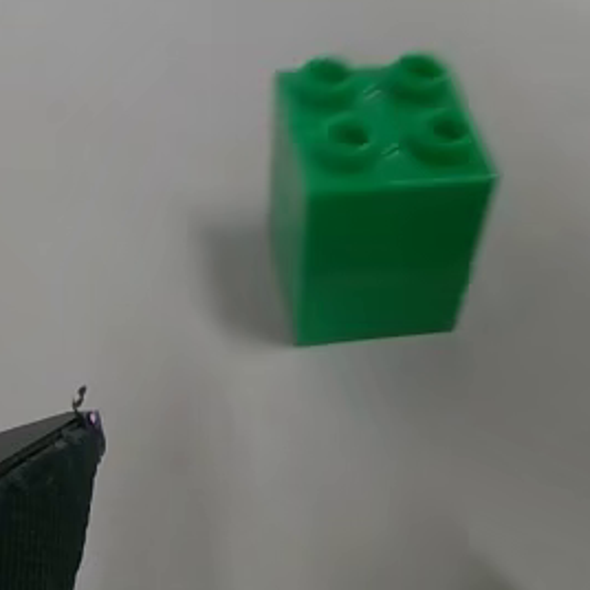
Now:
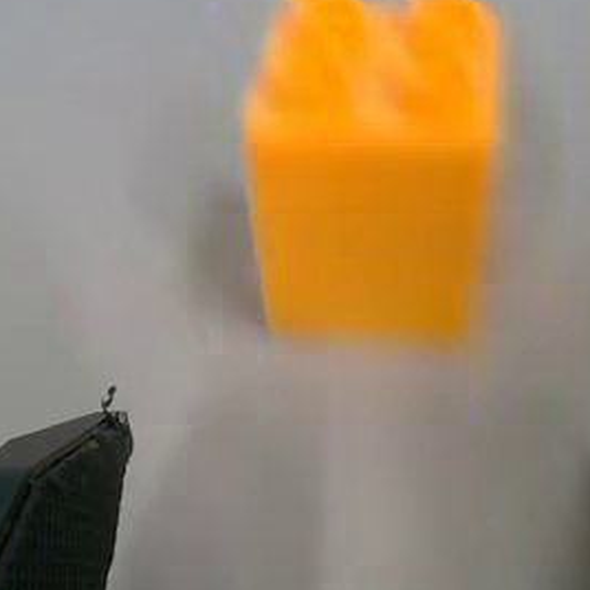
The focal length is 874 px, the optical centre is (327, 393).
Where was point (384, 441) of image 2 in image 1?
out of view
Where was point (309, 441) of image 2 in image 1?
out of view
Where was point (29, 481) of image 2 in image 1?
on the gripper
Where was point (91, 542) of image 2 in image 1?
on the gripper
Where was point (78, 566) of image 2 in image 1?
on the gripper
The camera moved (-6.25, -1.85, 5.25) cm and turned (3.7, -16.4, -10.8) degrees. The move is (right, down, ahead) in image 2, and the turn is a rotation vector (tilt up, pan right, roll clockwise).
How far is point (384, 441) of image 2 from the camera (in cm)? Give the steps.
Match in image 1: out of view, so can't triangulate
Depth: about 12.4 cm
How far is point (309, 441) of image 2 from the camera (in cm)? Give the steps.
Match in image 1: out of view, so can't triangulate
Depth: about 12.5 cm
